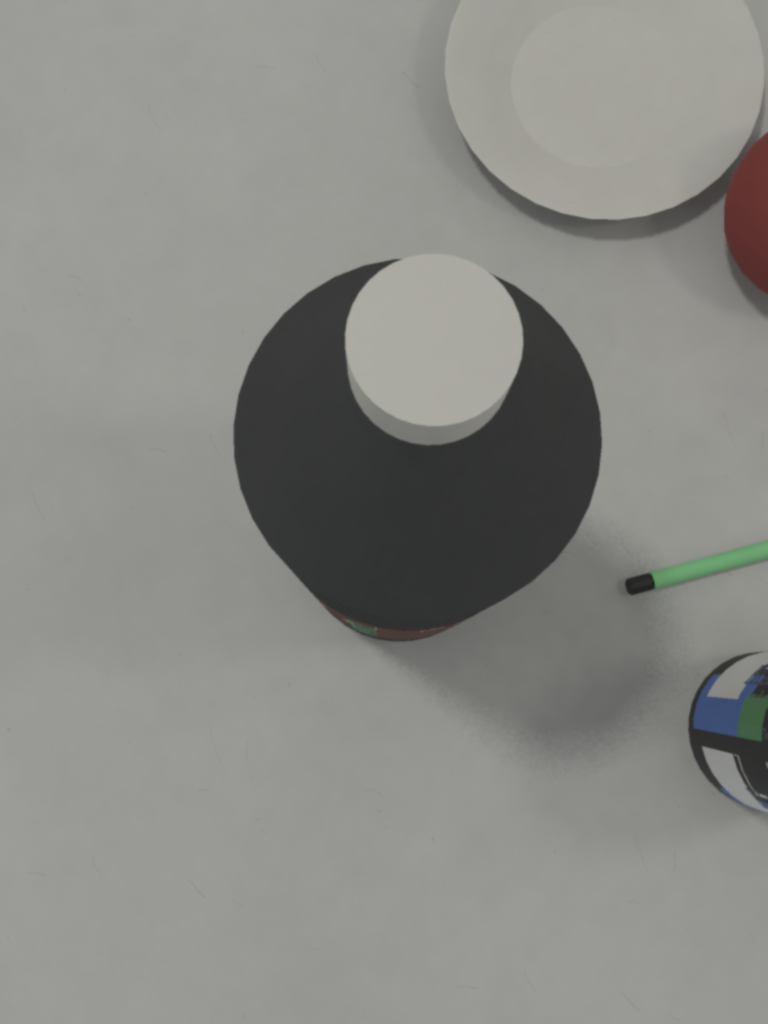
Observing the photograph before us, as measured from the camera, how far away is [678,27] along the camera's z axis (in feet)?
1.713

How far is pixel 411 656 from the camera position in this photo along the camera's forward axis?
1.604 ft

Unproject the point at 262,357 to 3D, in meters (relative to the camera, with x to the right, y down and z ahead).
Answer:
(-0.028, -0.036, 0.261)

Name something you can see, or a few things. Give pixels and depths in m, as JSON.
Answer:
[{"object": "bottle", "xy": [416, 443], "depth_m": 0.201}]

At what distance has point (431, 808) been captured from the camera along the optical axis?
0.480 meters

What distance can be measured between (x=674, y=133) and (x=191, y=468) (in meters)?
0.272

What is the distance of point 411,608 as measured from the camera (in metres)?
0.255

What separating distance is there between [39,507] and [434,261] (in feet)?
1.149

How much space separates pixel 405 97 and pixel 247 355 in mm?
145

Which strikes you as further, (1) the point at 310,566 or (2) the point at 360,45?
(2) the point at 360,45

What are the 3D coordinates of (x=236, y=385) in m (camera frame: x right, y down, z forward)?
(-0.067, -0.057, 0.505)

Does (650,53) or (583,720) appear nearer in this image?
(583,720)

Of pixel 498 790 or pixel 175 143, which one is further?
pixel 175 143

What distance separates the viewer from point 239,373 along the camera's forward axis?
0.506m

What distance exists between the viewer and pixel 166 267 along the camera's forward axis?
51.3 cm

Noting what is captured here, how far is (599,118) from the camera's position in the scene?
51.9 centimetres

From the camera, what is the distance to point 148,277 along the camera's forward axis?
51.2 centimetres

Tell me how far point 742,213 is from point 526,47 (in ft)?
0.453
